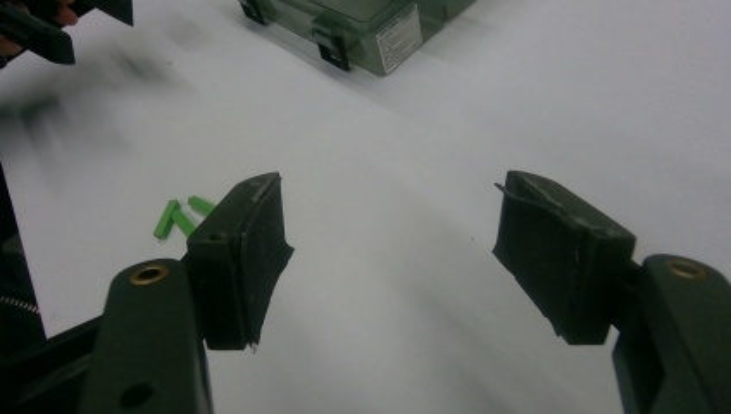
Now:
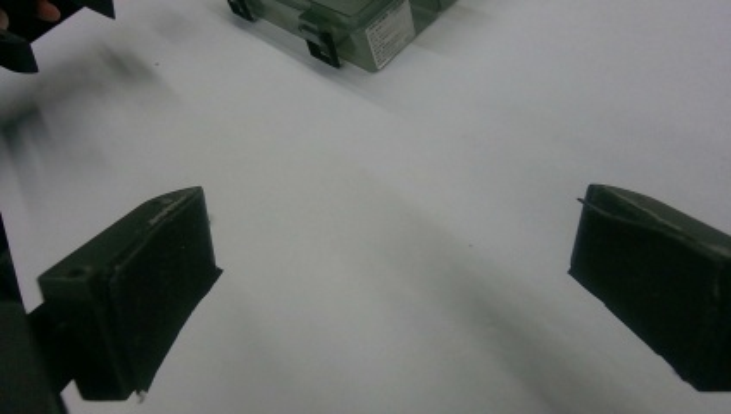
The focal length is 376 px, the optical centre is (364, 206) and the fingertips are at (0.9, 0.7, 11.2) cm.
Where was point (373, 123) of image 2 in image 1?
[380, 123]
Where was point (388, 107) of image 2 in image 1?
[395, 109]
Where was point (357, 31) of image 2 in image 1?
[368, 36]
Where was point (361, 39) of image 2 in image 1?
[371, 44]
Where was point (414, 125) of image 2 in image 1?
[419, 126]
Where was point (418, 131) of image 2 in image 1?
[423, 132]
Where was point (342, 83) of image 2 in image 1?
[351, 86]
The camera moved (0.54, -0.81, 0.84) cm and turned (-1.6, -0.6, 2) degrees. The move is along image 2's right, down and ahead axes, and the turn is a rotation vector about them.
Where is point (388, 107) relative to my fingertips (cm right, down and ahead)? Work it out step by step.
Match in image 1: (395, 109)
Lens distortion: small
Corrected for the turn = (395, 109) rotated by (1.6, 0.6, -2) degrees = (396, 97)
Parallax in y = 97 − 107 = -10 px
Pixels from centre = 97 − 206 = -109 px
Depth = (focal length × move down − pixels from centre × move ahead) / parallax = (376 × (-0.81) − (-109) × 0.84) / (-10) = (-304.56 − (-91.56)) / (-10) = -213 / (-10) = 21.3 cm
Right of the camera = (x − centre x) × depth / focal length = (388 − 364) × 21.3 / 376 = 1.4 cm
Down from the camera = (y − centre y) × depth / focal length = (107 − 206) × 21.3 / 376 = -5.6 cm
Offset = (right, down, depth) − fingertips = (1.4, -5.6, 21.3) − (0.9, 0.7, 11.2) = (0.5, -6.3, 10.1) cm
Is that point where the fingertips would close? no
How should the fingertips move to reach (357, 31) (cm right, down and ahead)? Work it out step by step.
Match in image 1: (368, 36)
Lens distortion: small
Corrected for the turn = (368, 36) rotated by (1.6, 0.6, -2) degrees = (366, 23)
Parallax in x = 366 − 357 = 9 px, too small to triangulate
Depth ≈ 20.6 cm
Right of the camera = (x − centre x) × depth / focal length = (357 − 364) × 20.6 / 376 = -0.4 cm
Down from the camera = (y − centre y) × depth / focal length = (31 − 206) × 20.6 / 376 = -9.6 cm
Offset = (right, down, depth) − fingertips = (-0.4, -9.6, 20.6) − (0.9, 0.7, 11.2) = (-1.3, -10.3, 9.4) cm
Is that point where the fingertips would close? no
